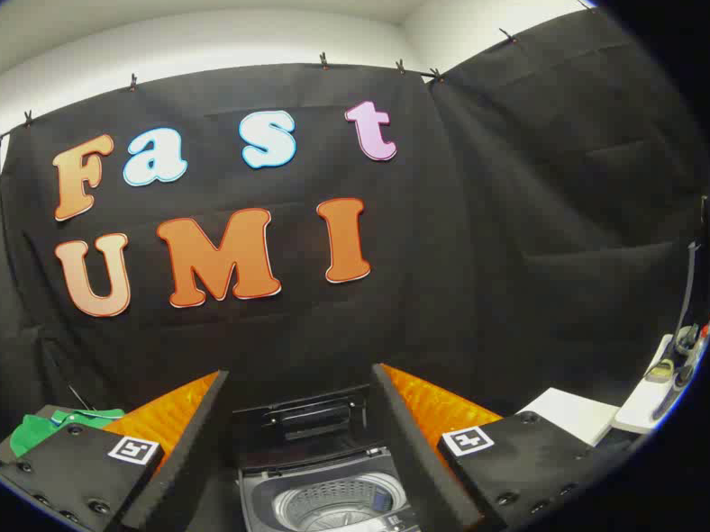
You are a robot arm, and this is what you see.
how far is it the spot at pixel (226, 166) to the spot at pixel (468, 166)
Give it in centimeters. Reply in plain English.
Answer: The distance is about 97.3 centimetres.
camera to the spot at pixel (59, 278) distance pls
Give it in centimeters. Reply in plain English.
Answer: Maybe 71.0 centimetres.
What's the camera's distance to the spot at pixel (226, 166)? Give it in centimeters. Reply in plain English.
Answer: I'd say 89.6 centimetres.
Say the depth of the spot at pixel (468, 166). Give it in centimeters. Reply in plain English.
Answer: 114.8 centimetres or so.
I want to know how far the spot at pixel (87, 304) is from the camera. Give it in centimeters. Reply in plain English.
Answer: It's roughly 75.7 centimetres from the lens.
